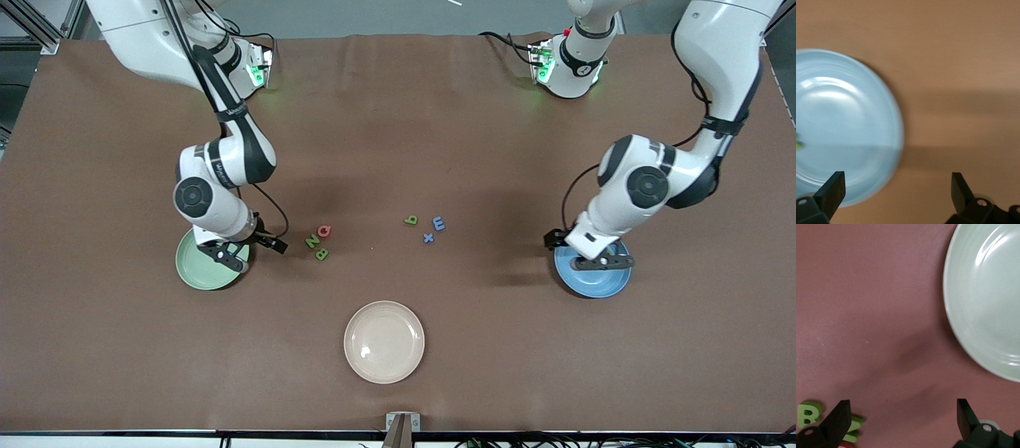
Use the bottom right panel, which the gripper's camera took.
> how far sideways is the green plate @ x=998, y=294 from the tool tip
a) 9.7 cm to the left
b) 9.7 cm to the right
b
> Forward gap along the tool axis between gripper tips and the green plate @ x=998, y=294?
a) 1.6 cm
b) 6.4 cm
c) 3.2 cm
c
